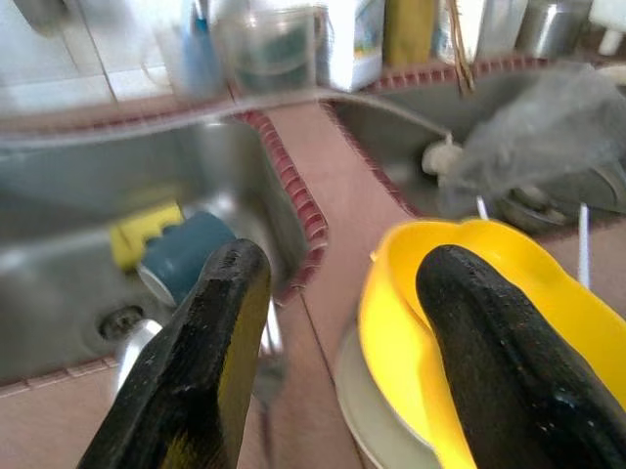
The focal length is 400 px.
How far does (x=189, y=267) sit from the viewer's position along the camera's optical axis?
0.42 metres

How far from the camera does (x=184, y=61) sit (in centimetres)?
45.7

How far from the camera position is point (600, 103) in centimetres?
49.6

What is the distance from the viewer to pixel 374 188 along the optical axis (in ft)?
1.13

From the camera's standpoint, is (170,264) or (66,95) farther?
(66,95)

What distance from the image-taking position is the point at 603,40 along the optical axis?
1.866 feet

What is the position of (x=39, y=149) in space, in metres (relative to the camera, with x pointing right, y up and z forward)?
(-0.310, 0.096, 0.443)

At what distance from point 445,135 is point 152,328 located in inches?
20.36

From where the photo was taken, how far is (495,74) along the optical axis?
1.860ft

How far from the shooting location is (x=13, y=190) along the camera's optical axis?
0.46m

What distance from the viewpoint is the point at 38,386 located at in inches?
8.46

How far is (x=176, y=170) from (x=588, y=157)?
0.55m

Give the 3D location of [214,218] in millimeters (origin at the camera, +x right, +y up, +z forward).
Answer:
(-113, 17, 450)

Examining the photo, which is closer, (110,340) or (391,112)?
(110,340)

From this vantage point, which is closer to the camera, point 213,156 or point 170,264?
point 170,264

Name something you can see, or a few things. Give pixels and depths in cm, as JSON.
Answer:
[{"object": "yellow sponge", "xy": [143, 228], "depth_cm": 51.5}]

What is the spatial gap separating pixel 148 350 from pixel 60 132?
489mm

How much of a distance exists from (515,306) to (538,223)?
51.7 centimetres
